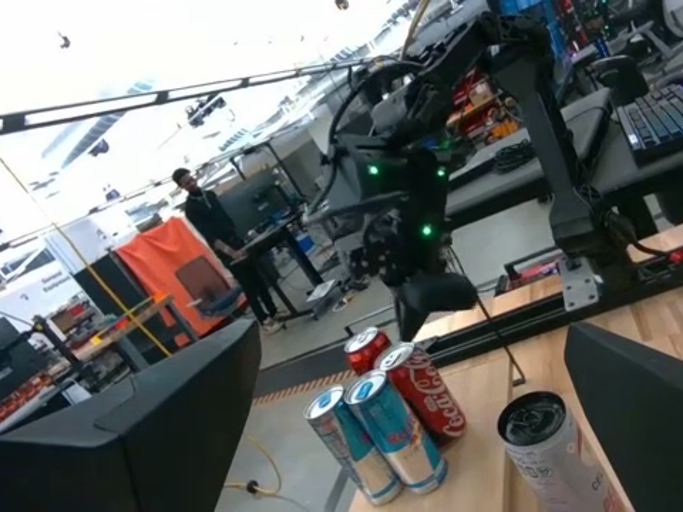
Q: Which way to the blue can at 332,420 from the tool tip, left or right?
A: left
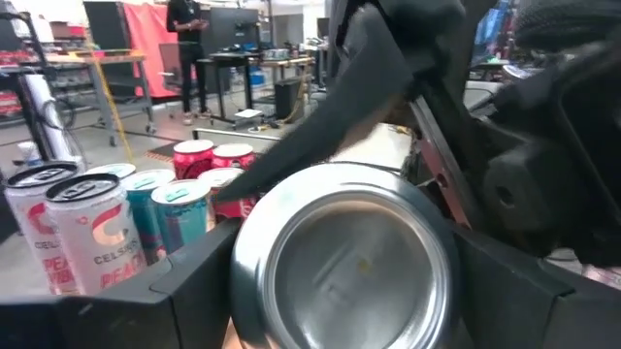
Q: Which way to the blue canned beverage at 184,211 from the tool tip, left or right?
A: left
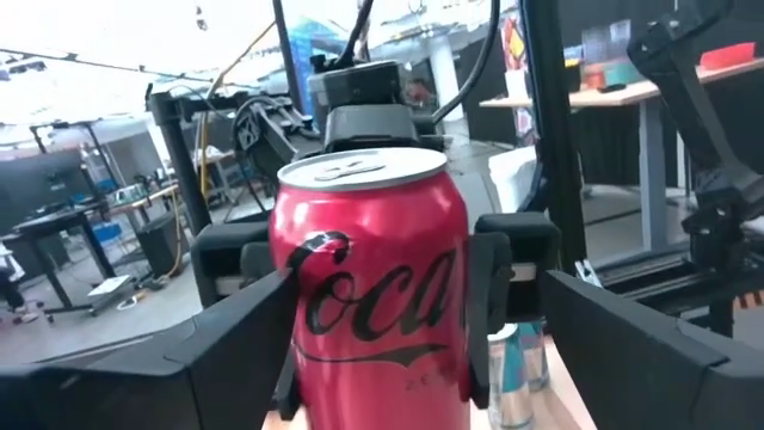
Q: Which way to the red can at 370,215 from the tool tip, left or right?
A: left
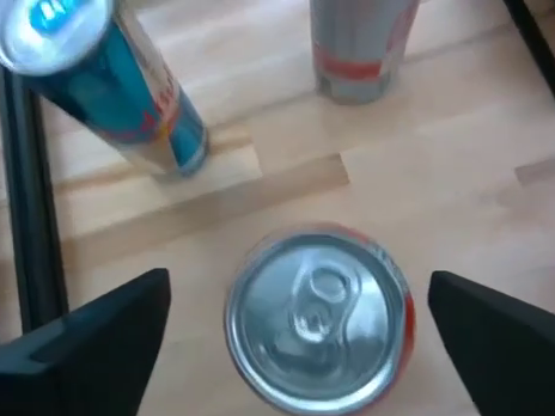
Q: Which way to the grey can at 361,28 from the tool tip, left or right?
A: right
